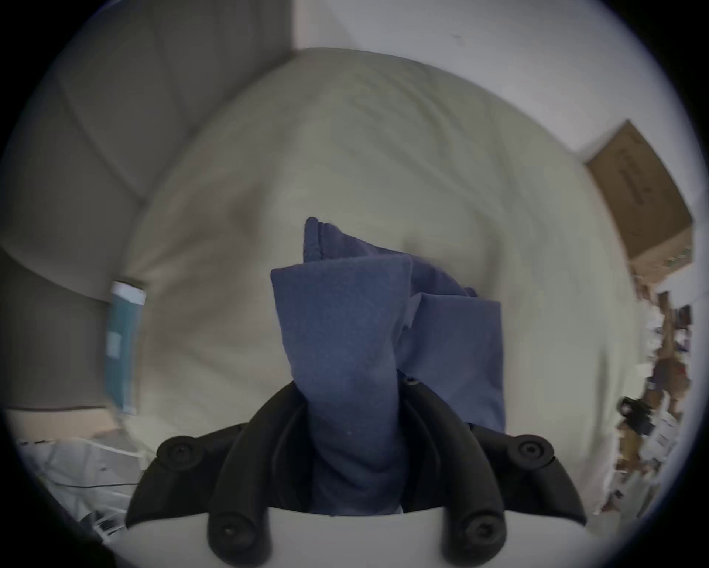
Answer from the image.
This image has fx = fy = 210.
Which is nearer in depth, point [433, 125] or point [304, 197]?
=> point [304, 197]
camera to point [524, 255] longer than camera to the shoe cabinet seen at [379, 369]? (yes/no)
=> not visible
Report the depth value at the blue cloth seen at [344, 338]. Give it in centimeters. No need to be exact. Just the number.
=> 8
